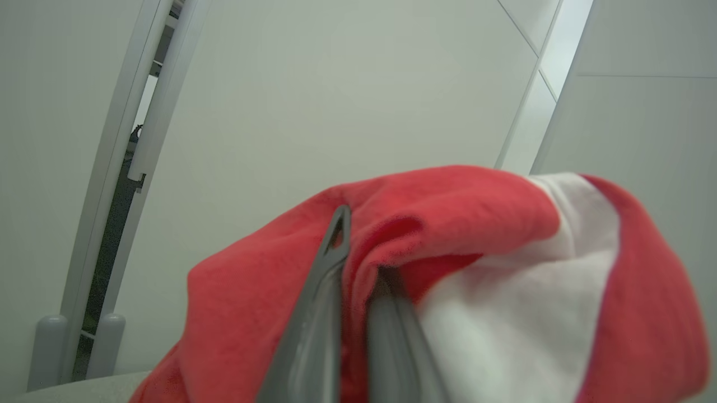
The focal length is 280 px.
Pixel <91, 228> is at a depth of 17 inches.
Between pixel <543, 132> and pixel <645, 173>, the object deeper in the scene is pixel <543, 132>.
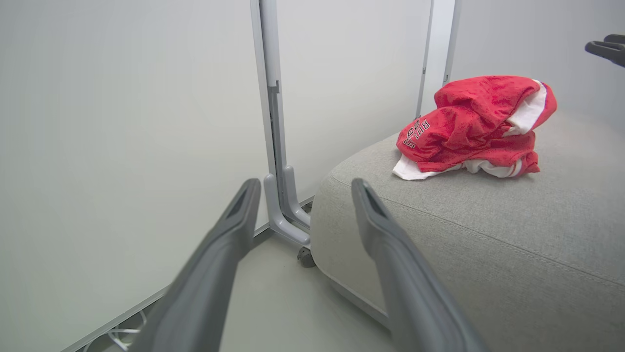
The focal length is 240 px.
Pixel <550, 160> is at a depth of 16 inches.
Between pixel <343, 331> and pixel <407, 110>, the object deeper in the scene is pixel <407, 110>.
